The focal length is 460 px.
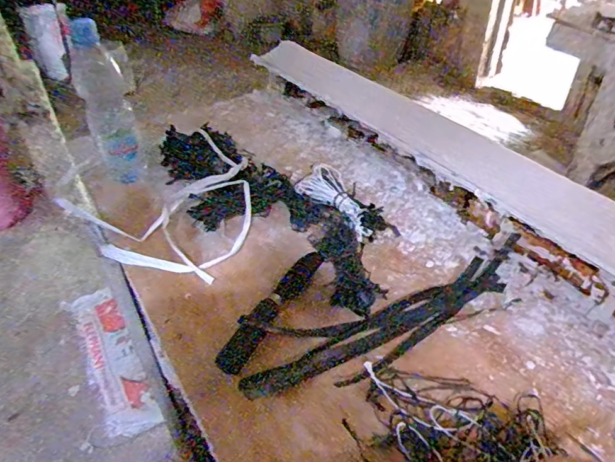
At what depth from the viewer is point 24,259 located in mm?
1594

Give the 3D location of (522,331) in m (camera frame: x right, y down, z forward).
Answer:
(0.246, 0.114, 0.527)

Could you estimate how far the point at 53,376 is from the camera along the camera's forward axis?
1.315m

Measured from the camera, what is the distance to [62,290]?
1.528 metres

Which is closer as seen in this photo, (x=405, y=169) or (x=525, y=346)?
(x=525, y=346)

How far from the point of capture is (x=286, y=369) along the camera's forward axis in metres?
0.480

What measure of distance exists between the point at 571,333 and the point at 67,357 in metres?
1.334

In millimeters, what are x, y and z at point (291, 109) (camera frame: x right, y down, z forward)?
(-33, -241, 916)

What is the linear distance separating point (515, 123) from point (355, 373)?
238.4cm

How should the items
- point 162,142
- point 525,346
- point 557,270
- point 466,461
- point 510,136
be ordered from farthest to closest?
point 510,136 → point 162,142 → point 557,270 → point 525,346 → point 466,461

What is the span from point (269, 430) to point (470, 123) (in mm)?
2317

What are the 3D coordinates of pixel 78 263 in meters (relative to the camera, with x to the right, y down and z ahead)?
(-0.777, 0.109, 1.566)

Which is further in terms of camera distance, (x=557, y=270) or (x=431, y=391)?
(x=557, y=270)

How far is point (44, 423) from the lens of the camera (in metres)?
1.250

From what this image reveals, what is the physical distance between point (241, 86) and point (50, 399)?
1.013 meters

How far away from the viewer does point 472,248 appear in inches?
24.68

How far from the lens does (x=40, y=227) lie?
1.626 m

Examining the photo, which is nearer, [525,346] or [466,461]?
[466,461]

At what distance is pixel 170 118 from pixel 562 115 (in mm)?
2231

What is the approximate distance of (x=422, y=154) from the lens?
0.704m

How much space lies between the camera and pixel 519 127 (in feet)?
8.067

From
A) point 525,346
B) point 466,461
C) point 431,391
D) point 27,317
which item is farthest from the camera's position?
point 27,317

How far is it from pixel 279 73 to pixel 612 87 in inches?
38.13
